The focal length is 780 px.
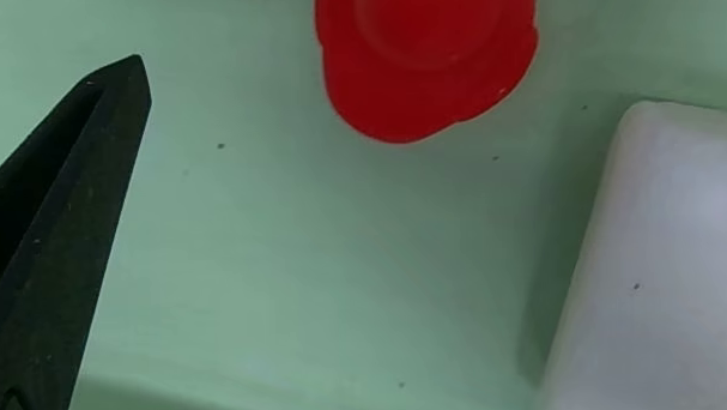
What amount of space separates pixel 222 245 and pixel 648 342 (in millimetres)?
110

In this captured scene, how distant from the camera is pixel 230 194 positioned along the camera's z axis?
206 millimetres

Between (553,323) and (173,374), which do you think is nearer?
(553,323)

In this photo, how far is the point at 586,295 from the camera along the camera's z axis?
0.16 metres

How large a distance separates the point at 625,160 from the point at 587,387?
0.05 meters

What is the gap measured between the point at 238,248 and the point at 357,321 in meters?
0.04

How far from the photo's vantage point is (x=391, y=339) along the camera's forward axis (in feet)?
0.69

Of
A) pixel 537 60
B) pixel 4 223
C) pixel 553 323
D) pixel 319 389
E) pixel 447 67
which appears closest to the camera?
pixel 4 223

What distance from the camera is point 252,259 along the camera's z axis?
0.21 meters

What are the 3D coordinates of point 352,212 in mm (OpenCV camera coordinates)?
(-3, 2, 199)

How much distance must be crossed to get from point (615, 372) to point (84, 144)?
117 millimetres

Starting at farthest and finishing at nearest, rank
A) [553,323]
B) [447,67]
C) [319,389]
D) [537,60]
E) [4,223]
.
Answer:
1. [319,389]
2. [553,323]
3. [537,60]
4. [447,67]
5. [4,223]

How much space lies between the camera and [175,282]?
0.22 m

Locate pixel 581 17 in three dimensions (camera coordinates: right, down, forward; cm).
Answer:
(4.8, -4.2, 16.9)

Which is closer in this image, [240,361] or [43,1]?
[43,1]

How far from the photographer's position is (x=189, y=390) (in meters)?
0.23

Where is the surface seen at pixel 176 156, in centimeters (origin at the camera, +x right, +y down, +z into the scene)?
(-4.9, -1.3, 20.6)

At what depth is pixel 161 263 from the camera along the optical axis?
21.8 cm

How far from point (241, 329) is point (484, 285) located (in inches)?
2.71

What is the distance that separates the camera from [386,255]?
201mm

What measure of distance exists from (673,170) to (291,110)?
0.297 feet

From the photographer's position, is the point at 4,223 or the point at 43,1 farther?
the point at 43,1

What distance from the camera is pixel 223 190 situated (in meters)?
0.21
